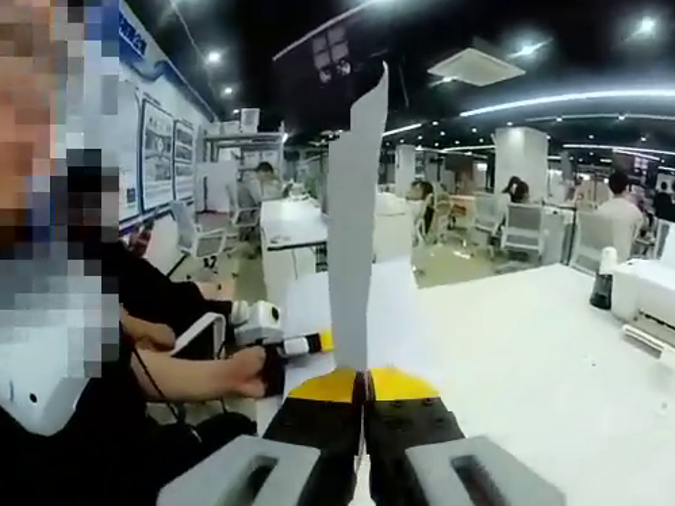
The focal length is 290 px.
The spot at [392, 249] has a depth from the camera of 2200 millimetres.
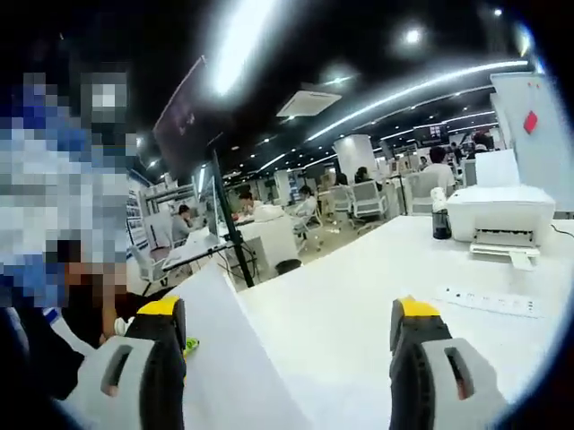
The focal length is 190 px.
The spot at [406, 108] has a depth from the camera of 3549 millimetres.
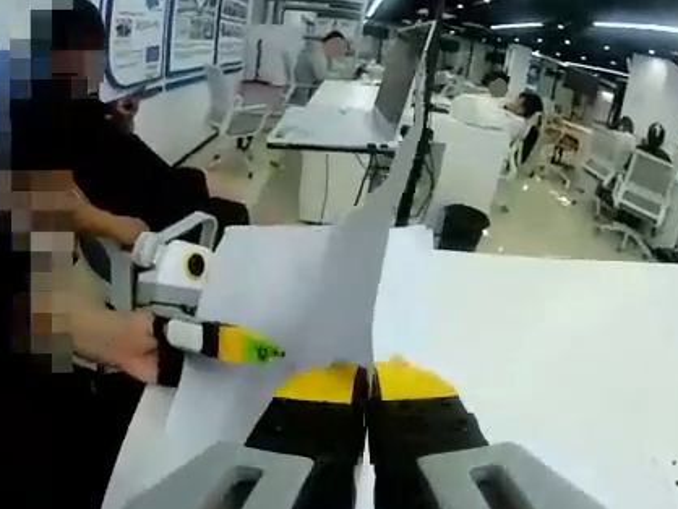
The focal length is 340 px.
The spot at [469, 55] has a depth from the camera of 3936 millimetres.
